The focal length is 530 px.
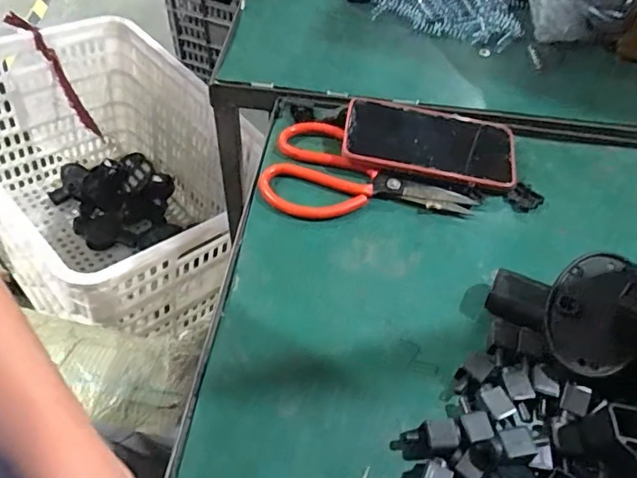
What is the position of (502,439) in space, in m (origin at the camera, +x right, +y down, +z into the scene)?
(0.110, 0.120, 0.314)

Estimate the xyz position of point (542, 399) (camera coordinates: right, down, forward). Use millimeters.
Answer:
(149, 107, 350)

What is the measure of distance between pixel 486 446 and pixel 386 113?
0.977ft

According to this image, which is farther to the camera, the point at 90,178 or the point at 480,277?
the point at 90,178

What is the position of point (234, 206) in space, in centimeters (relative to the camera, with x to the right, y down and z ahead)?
(-11.3, -4.4, 70.3)

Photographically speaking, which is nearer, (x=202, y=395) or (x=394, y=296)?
(x=202, y=395)

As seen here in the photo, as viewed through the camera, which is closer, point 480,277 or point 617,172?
point 480,277

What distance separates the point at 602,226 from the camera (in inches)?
17.68

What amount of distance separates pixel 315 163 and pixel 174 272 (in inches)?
16.52

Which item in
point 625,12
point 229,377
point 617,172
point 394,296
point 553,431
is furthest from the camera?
point 625,12

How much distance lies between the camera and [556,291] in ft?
1.21

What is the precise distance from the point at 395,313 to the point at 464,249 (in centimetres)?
8.5

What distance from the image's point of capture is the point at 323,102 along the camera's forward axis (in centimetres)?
53.5

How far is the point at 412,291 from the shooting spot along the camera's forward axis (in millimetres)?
416

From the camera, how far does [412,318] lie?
1.311 feet

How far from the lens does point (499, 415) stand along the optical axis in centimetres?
33.9

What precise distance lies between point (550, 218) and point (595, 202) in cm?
4.5

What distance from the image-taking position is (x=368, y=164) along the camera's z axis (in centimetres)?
47.0

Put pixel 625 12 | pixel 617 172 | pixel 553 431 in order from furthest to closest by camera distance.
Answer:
1. pixel 625 12
2. pixel 617 172
3. pixel 553 431

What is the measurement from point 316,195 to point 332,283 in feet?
0.29

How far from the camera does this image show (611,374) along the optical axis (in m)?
0.33

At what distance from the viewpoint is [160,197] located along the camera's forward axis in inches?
46.34

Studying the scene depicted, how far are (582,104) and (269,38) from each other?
353 mm
